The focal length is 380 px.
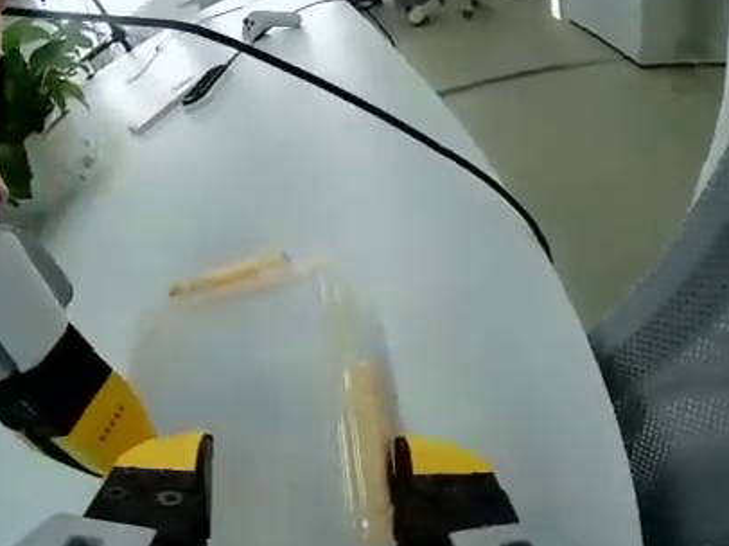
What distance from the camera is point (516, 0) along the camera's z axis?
7.744 ft

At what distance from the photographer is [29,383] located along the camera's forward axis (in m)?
0.06

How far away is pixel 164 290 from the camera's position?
10.81 inches

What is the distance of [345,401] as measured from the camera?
186 mm

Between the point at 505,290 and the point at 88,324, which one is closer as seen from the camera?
the point at 505,290

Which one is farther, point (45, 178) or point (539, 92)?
point (539, 92)

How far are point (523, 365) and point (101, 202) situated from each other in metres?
0.50

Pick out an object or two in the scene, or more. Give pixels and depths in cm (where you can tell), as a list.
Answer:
- yellow latch (230, 272): 26.6 cm
- black cable (338, 92)
- clear plastic food container (268, 383)
- white table (277, 158): 33.8 cm
- potted plant (35, 87): 33.0 cm

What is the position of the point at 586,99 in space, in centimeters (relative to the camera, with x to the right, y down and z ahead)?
(112.0, -81.3, 148.2)

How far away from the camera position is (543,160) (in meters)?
1.33

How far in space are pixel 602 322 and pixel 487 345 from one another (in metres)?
0.07

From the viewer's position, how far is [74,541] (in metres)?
0.04

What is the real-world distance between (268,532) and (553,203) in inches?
52.30

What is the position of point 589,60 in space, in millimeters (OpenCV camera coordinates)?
(1370, -1190, 1662)

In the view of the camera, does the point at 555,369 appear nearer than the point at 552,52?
Yes

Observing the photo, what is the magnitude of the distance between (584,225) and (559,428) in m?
1.20

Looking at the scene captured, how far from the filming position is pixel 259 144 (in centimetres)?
36.3

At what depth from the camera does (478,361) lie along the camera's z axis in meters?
0.19
